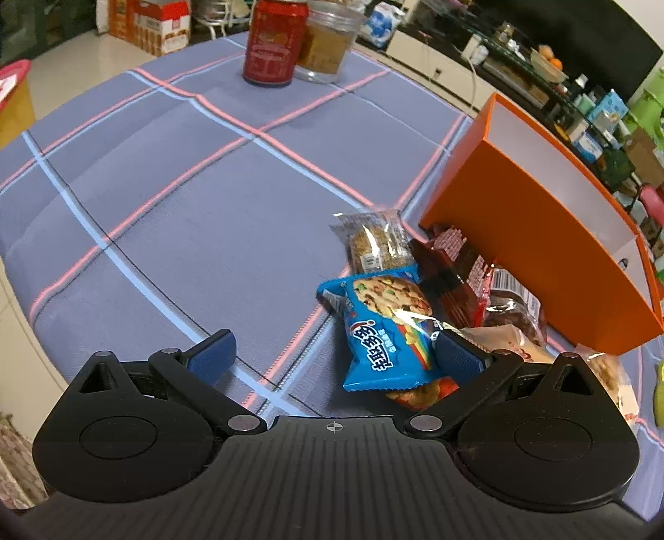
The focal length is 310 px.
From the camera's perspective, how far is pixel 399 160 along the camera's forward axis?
1.046ft

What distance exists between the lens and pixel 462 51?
1214 mm

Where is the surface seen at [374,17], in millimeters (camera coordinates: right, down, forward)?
(184, -1267, 1254)

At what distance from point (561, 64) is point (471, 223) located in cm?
160.1

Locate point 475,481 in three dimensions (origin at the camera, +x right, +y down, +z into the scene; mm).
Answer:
(24, 39, 40)

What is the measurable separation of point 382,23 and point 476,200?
1563mm

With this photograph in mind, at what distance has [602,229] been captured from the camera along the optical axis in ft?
1.010

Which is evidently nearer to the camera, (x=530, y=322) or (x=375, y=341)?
(x=375, y=341)

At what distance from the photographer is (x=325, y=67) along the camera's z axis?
350 millimetres

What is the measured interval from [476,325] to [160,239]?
227 mm

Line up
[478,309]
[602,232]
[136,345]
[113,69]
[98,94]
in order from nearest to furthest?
[136,345] → [478,309] → [98,94] → [602,232] → [113,69]

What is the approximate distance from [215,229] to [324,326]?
10.3cm

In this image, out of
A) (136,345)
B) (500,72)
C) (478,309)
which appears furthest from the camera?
(500,72)

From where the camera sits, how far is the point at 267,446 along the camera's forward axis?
5.1 centimetres

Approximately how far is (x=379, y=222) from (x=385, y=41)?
1.549m

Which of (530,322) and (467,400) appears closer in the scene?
(467,400)

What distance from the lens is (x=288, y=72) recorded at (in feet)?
1.063

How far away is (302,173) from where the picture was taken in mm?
265

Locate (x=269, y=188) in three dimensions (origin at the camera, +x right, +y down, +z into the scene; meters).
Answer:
(-0.057, -0.058, 0.244)

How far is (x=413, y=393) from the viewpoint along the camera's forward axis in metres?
0.151

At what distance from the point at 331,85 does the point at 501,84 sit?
1.299 metres

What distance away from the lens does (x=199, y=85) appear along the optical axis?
11.71 inches

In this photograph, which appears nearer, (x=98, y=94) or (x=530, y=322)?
(x=530, y=322)
